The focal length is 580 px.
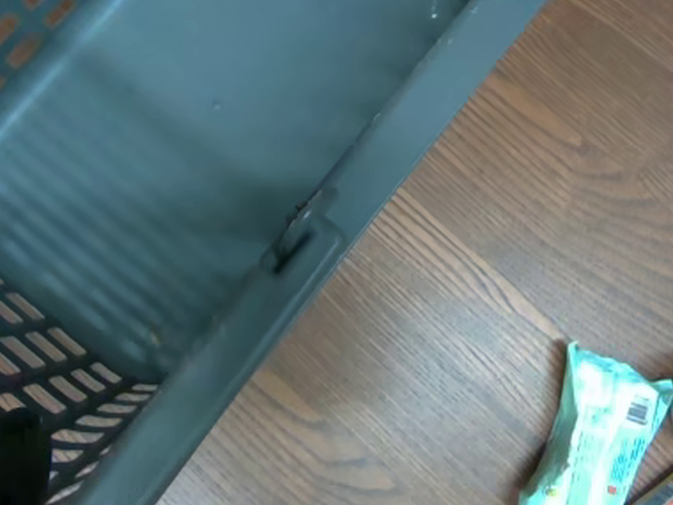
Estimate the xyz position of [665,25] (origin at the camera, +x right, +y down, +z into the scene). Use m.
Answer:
(0.258, -0.178, 0.436)

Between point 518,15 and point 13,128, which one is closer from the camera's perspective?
point 518,15

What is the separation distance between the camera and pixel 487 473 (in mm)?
402

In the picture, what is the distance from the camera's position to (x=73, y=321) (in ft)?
1.274

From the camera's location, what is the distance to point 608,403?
0.382 metres

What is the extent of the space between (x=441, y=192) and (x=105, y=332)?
25.4cm

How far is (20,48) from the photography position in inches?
15.04

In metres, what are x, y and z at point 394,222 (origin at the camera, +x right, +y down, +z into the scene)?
(0.042, -0.022, 0.421)

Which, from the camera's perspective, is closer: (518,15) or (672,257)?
(518,15)

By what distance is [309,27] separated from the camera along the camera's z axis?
1.347 feet

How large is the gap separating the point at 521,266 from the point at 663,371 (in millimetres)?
127

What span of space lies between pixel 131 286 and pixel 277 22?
8.33 inches

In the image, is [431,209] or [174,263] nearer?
[174,263]

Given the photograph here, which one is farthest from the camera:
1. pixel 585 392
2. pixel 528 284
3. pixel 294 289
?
pixel 528 284

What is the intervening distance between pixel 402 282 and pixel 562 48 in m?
0.220

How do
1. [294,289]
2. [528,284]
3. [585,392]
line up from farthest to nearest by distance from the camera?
[528,284]
[585,392]
[294,289]

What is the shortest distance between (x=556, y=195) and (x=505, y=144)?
54 millimetres

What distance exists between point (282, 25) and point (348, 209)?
0.966ft

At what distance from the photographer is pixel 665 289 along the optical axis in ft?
1.357

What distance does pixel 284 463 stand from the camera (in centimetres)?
40.6

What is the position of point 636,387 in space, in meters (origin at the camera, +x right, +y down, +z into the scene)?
(0.205, 0.092, 0.386)

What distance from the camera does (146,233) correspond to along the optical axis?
397 millimetres

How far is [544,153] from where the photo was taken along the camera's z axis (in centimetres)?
42.6
